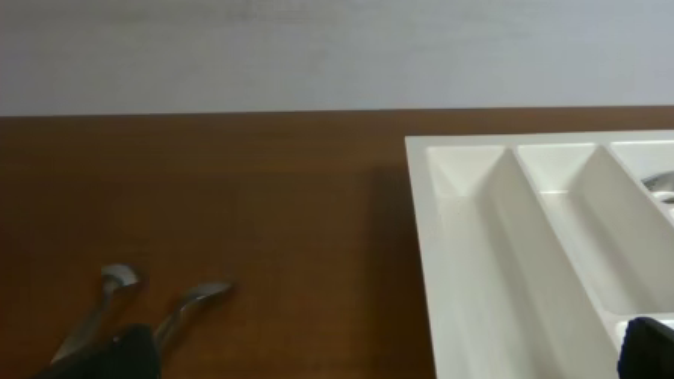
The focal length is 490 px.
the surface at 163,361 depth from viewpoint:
31.3 cm
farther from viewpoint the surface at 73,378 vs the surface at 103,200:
the surface at 103,200
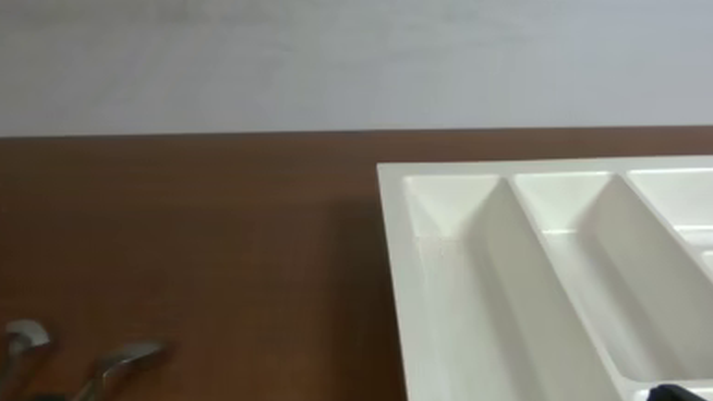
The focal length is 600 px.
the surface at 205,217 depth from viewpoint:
47.8 cm
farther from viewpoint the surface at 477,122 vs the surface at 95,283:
the surface at 477,122
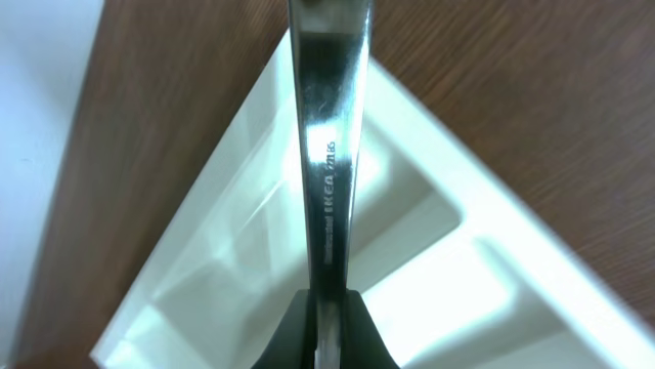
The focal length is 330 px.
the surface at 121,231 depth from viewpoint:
35.7 cm
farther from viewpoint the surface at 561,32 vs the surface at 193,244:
the surface at 193,244
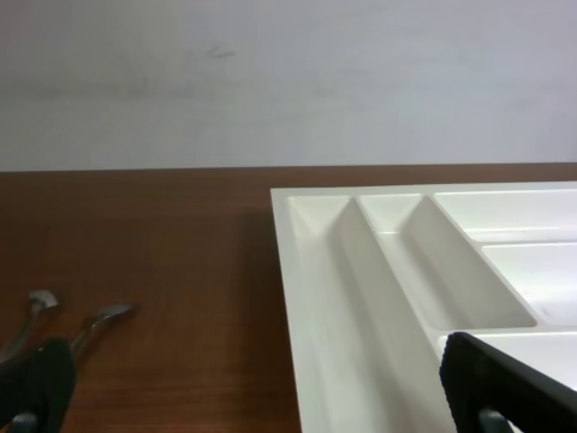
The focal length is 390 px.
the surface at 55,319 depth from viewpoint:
32.4 cm
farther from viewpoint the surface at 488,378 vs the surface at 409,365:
the surface at 409,365
